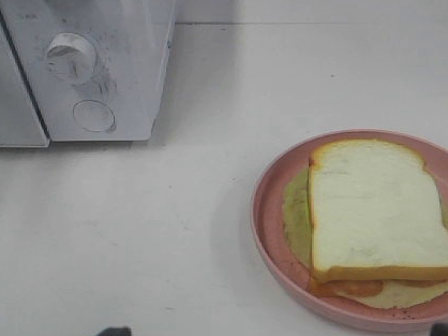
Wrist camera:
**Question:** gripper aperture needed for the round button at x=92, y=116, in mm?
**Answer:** 36 millimeters

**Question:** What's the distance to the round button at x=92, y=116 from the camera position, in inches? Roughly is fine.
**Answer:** 19 inches

